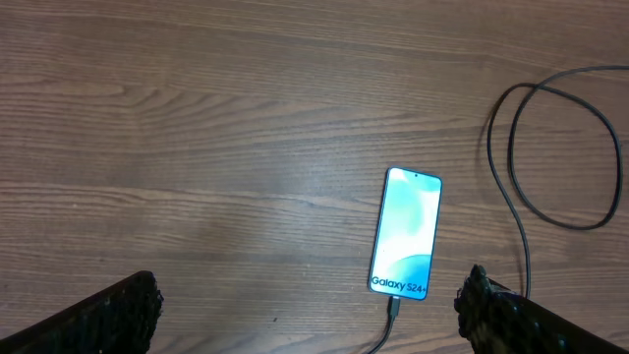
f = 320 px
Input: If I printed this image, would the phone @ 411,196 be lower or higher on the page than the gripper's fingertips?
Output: The phone @ 411,196 is higher in the image.
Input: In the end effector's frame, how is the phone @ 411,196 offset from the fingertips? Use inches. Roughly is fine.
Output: It's 5 in right, 5 in down and 11 in forward.
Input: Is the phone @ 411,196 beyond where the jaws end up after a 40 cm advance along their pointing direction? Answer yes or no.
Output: No
